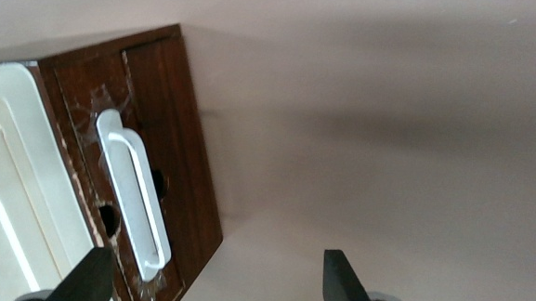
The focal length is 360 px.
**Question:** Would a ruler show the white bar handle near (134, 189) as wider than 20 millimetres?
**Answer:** yes

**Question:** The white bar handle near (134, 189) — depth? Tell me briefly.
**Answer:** It's 389 millimetres away.

